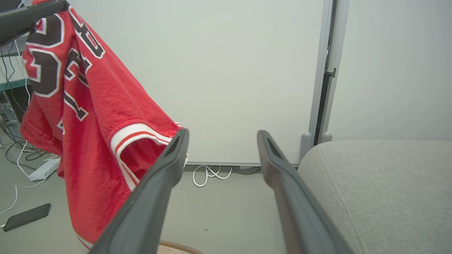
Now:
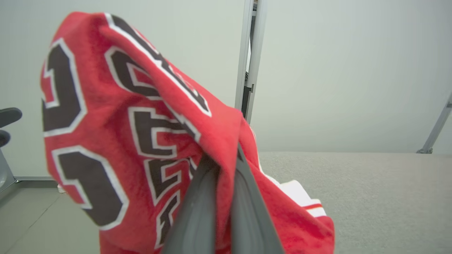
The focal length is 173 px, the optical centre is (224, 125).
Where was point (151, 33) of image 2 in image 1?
[232, 30]
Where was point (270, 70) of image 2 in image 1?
[357, 50]
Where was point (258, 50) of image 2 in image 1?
[343, 30]
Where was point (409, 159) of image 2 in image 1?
out of view
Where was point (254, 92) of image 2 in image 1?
[336, 77]
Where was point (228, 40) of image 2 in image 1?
[309, 25]
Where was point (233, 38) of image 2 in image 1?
[314, 21]
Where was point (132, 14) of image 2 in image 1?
[216, 15]
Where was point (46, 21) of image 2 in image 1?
[149, 33]
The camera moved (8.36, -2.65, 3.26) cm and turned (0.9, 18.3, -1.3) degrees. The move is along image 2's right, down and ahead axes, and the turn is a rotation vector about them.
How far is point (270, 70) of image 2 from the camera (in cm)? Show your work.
Match in image 1: (357, 50)
Lens distortion: too large to triangulate
Depth by eye ≈ 66.0 cm
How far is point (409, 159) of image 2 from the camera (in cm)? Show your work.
Match in image 1: out of view, so can't triangulate
Depth by eye ≈ 47.8 cm
